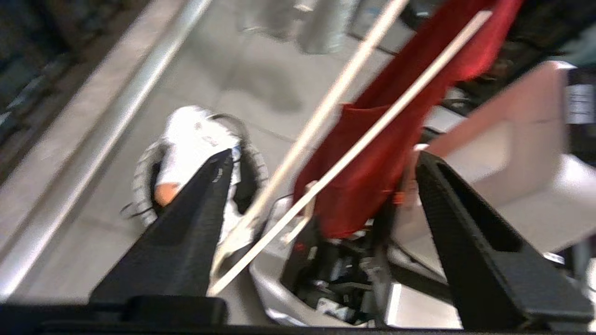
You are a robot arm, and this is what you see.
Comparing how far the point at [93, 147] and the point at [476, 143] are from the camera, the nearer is the point at [476, 143].
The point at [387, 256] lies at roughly 42.0 cm from the camera.
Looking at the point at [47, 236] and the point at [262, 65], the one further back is the point at [262, 65].
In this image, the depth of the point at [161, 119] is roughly 132.0 cm.
